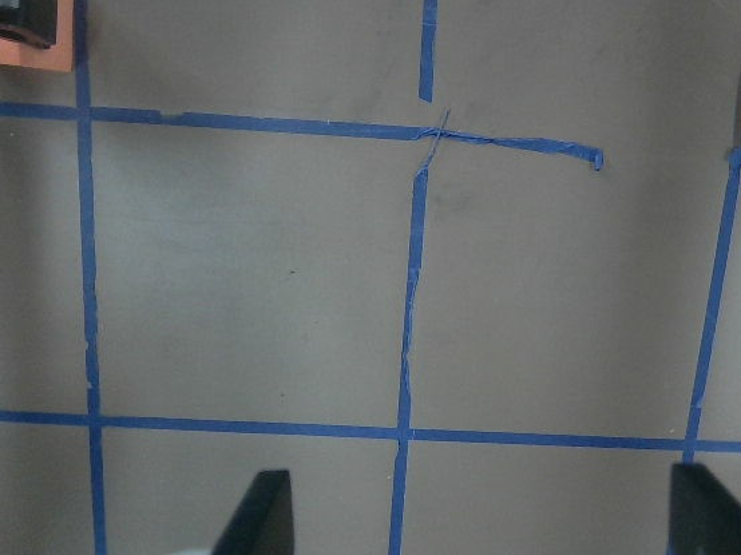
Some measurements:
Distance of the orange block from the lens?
~0.409 metres
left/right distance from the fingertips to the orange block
left: 0.261 metres
